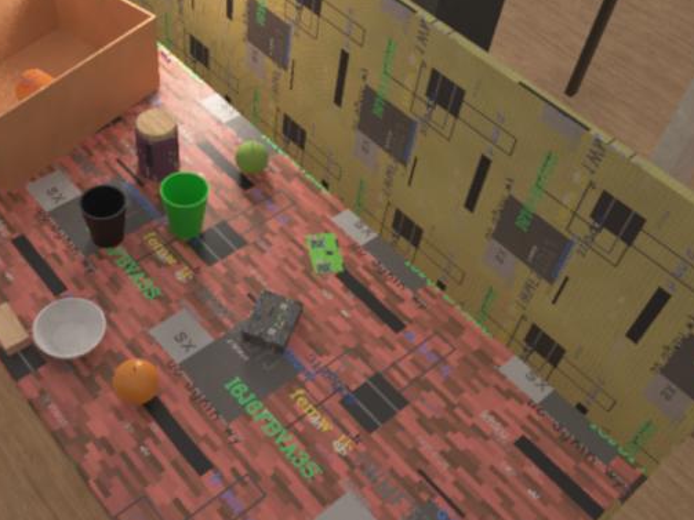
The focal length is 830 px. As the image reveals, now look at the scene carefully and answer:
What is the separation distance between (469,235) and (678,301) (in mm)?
413

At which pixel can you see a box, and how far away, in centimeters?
(272, 322), 132.6 centimeters

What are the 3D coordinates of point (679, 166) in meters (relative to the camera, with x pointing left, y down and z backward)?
(-1.006, -0.287, -2.625)

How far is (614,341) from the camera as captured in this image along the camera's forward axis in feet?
4.82

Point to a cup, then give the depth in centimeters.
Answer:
(185,193), 144.5 centimeters

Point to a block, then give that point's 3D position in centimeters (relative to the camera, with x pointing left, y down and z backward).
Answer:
[7,328], at (53.1, 10.8, -126.1)

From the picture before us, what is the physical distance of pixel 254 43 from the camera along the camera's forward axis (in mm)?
1841

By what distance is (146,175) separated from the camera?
59.35 inches

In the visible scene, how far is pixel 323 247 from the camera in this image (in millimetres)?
1471

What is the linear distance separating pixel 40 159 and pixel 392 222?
732mm

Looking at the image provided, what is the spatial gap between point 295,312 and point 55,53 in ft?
2.74

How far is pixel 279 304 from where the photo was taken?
135.0cm

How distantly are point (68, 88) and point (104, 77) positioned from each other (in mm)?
90

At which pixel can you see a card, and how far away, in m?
(324, 253), 1.464 m

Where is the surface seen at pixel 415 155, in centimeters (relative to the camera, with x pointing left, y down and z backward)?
(-13.1, -20.3, -161.6)

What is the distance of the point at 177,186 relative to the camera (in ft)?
4.68

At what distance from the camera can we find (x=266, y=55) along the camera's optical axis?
182.9 cm

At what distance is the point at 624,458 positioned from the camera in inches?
50.78
